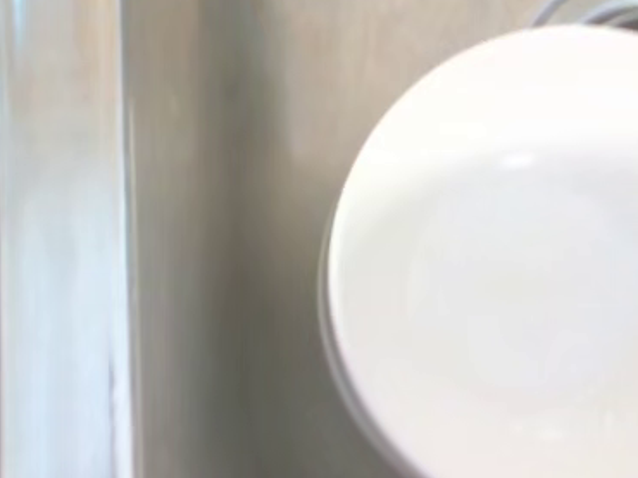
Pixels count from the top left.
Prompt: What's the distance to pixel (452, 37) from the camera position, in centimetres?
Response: Around 41.2 centimetres.

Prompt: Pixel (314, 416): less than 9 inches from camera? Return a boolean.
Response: False

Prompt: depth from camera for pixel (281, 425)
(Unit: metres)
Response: Around 0.397 metres.

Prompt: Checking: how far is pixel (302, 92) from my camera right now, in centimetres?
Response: Around 40.9 centimetres.

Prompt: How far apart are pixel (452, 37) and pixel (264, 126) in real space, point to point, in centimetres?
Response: Around 8.3 centimetres.

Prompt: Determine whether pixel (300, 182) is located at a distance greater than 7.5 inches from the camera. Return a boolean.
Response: True

